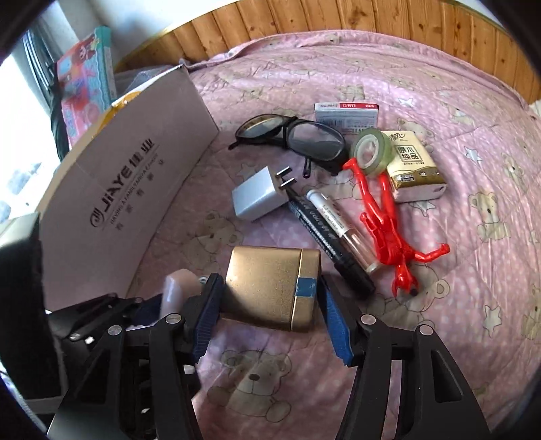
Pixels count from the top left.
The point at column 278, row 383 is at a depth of 11.3 centimetres.
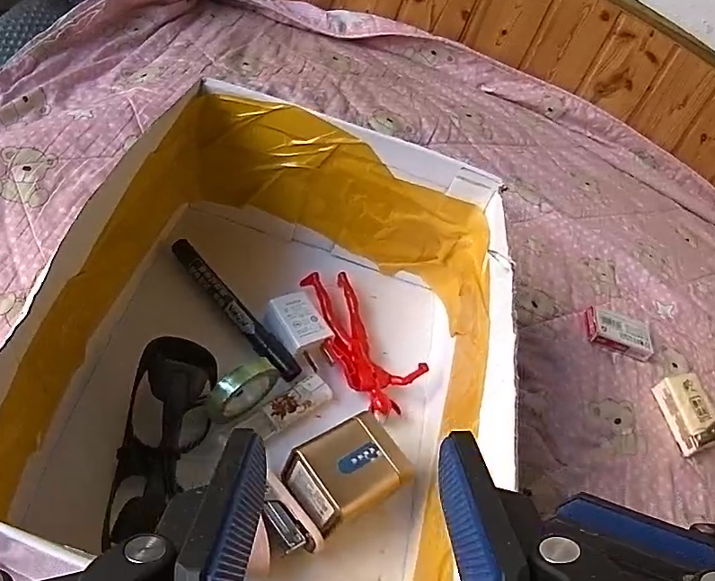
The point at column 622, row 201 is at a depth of 67.6 centimetres.
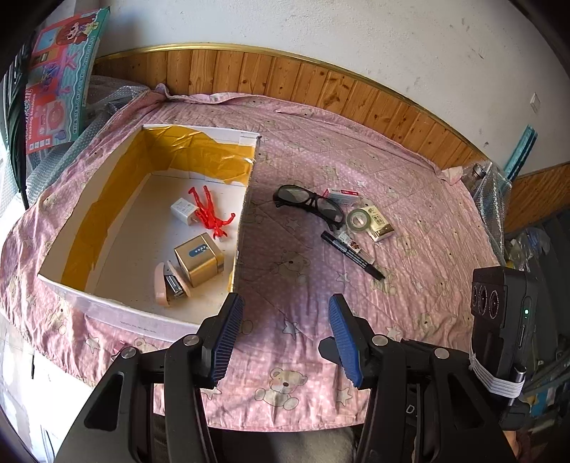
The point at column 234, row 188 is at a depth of 40.9 centimetres.
